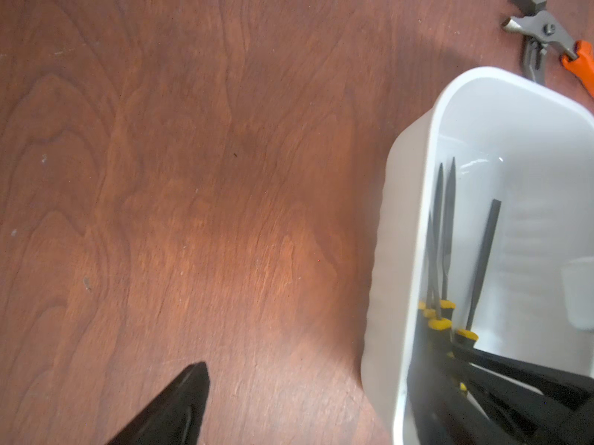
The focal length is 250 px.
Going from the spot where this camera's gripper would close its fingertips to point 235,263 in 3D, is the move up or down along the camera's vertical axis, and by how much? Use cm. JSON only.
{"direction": "up", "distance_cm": 2.4}

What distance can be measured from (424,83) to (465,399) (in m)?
0.229

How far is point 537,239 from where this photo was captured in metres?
0.211

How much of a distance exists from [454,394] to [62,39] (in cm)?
25.6

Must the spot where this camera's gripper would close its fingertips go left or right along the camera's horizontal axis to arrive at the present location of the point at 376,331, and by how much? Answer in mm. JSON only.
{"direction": "right", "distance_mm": 51}

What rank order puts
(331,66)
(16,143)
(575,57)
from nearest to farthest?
(16,143) < (331,66) < (575,57)

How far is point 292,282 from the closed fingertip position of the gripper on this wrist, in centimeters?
9.4

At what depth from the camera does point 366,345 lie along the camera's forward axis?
0.186 m

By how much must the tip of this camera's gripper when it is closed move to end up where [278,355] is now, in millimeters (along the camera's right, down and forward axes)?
(-19, 41, 91)

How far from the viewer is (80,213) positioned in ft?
0.528

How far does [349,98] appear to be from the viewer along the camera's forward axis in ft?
0.655

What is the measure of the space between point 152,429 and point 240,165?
0.478 ft

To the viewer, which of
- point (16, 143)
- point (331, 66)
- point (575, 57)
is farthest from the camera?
point (575, 57)

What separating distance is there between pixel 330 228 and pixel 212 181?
92mm

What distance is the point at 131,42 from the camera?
168mm

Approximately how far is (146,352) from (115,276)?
0.050m

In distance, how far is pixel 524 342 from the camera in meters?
0.206

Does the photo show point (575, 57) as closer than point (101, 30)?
No

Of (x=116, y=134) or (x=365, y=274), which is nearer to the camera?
(x=116, y=134)

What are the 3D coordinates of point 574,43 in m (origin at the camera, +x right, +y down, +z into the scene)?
(0.290, -0.175, 0.243)

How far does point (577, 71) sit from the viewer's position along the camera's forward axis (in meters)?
0.250

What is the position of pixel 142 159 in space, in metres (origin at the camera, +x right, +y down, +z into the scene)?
(-0.099, -0.038, 0.168)

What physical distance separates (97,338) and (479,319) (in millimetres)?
300

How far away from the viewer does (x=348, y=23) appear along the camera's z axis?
200 mm

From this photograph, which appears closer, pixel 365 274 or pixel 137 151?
pixel 137 151

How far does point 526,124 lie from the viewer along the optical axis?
191 millimetres

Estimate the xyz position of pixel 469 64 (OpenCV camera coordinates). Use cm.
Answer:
(16.3, -14.0, 22.7)
